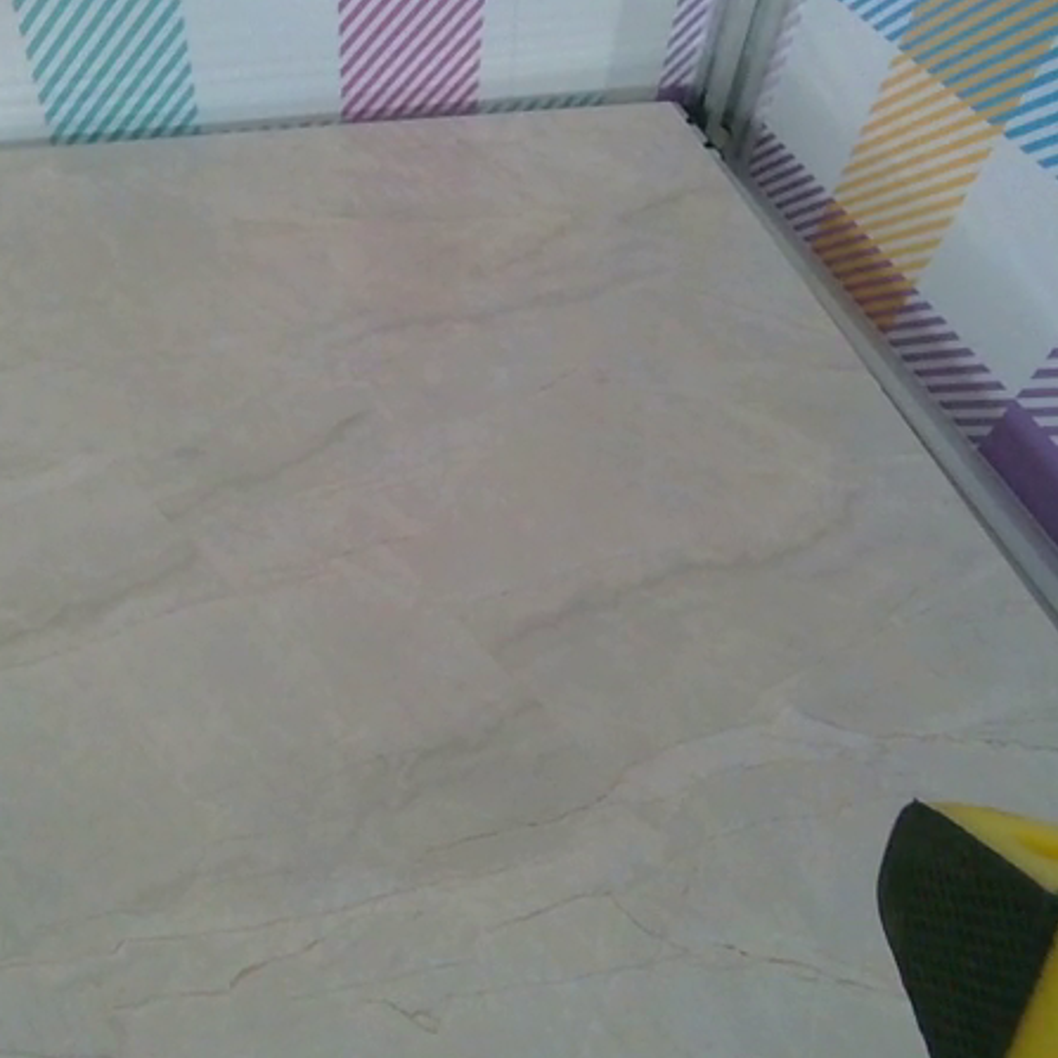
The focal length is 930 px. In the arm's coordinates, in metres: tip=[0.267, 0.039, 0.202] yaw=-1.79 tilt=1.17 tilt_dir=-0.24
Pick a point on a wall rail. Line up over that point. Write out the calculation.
Wall rail: pixel (950, 455)
Where the gripper would land: below the image
Gap right in the image: about 0.253 m
Gap up in the image: about 0.259 m
Image right, in the arm's axes = (cos(yaw), sin(yaw)) = (cos(-1.79), sin(-1.79)) = (-0.217, -0.976)
Image up, in the arm's axes = (-sin(yaw), cos(yaw)) = (0.976, -0.217)
Move = gap right * image right + gap up * image up = 0.253 * (-0.217, -0.976) + 0.259 * (0.976, -0.217) = (0.198, -0.303) m
New position = tip + move = (0.267, 0.039) + (0.198, -0.303) = (0.465, -0.264) m
Length of the move = sqrt(0.198^2 + (-0.303)^2) = 0.362 m
Lined up already (within 0.02 m)? 0.362 >= 0.02, so no
